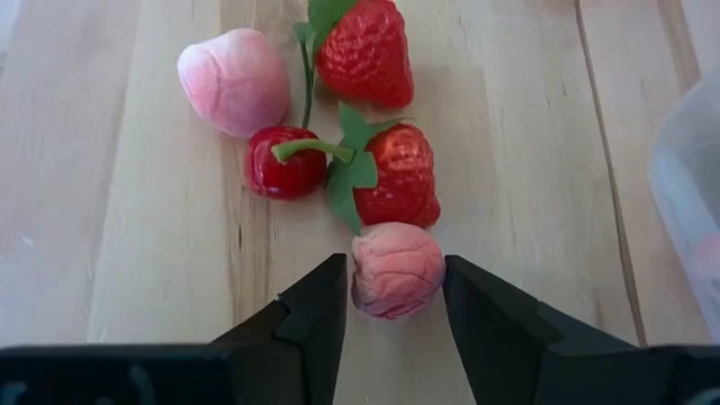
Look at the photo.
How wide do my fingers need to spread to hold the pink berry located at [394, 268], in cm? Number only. 2.5
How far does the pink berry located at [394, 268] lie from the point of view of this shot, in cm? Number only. 9.6
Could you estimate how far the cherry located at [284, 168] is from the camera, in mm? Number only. 103
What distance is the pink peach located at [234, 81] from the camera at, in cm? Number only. 10.5
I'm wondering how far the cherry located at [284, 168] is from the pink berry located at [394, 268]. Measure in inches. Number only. 1.6
